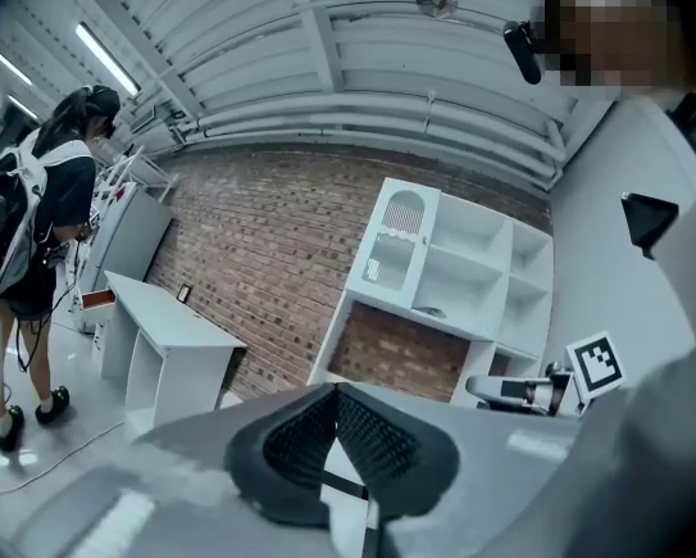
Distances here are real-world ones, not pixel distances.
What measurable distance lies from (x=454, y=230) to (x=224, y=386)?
170.0cm

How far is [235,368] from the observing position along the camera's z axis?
102.2cm

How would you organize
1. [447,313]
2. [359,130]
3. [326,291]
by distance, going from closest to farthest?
1. [447,313]
2. [326,291]
3. [359,130]

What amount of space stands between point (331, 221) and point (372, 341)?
0.790 m

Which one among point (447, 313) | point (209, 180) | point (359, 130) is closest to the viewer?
point (447, 313)

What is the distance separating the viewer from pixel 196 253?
1.301m

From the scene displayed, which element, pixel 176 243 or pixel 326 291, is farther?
pixel 176 243

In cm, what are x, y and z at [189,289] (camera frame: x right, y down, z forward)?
(-122.1, 7.7, 120.4)

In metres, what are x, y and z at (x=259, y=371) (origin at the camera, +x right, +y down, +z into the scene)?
(-0.519, 0.556, 1.011)

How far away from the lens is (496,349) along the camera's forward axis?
0.725 metres

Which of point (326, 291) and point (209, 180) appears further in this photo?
point (209, 180)

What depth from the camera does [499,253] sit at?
0.848 meters

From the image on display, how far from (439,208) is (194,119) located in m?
2.683

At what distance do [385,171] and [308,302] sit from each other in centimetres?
108.0

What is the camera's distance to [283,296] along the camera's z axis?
1126mm

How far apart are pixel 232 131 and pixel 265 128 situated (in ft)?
1.392

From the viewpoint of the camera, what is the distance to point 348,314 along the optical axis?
1059 mm

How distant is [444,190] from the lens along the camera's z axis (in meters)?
1.216

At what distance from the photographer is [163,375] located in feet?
1.767

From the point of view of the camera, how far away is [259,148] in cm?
158.5

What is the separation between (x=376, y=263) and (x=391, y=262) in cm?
6.7

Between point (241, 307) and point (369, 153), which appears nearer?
point (241, 307)

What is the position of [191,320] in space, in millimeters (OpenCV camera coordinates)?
(-973, 259, 970)
